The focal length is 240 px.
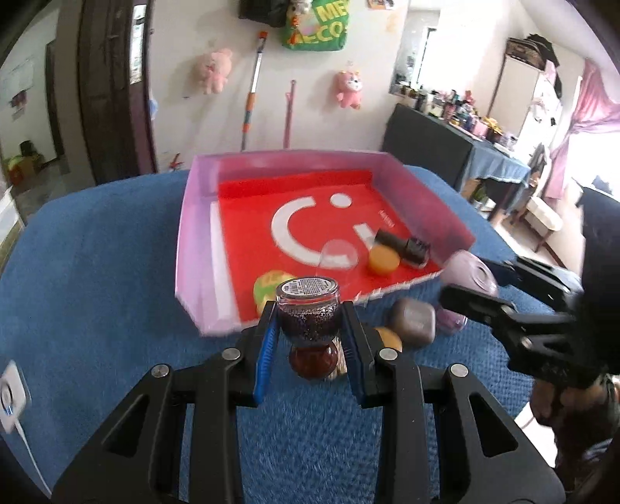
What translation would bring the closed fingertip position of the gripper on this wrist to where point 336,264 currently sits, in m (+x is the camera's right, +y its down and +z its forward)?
(0.031, -0.017, 0.129)

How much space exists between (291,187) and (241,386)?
0.32 metres

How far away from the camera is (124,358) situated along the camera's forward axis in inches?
5.94

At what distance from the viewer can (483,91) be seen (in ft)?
4.55

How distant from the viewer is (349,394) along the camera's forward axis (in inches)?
6.62

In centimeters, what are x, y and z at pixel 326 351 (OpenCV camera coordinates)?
(0.9, 4.9, 10.5)

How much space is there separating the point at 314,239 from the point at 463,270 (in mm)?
186

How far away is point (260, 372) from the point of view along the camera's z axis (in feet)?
0.24

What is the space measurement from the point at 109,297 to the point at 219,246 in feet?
0.48

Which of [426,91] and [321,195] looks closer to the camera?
[321,195]

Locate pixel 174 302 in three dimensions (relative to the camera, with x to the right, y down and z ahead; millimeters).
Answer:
(-131, 54, 204)

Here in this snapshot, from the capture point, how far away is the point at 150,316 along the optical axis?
0.19 m

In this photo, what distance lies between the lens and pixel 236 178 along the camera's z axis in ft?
1.05

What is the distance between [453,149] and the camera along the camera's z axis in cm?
101.7

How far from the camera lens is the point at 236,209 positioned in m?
0.31

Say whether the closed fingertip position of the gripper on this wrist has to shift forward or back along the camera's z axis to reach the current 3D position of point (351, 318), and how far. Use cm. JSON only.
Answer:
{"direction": "back", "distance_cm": 2.8}

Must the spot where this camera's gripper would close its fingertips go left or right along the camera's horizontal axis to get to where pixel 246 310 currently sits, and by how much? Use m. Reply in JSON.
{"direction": "left", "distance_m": 0.057}

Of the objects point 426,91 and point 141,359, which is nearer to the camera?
point 141,359

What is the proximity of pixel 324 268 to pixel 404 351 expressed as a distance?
0.12 m

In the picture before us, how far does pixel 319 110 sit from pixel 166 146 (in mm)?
893

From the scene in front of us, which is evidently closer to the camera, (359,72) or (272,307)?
(272,307)

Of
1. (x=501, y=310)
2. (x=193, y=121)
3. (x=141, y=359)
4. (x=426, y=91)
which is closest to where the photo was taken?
(x=501, y=310)

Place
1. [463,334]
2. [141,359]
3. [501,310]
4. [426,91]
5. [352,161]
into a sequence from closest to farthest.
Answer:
[501,310], [141,359], [463,334], [352,161], [426,91]

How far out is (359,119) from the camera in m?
1.35

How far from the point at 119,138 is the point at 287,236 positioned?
700 millimetres

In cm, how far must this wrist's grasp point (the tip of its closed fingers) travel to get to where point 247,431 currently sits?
11.2

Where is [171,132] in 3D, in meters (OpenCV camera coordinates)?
(-0.732, -0.618, 1.027)
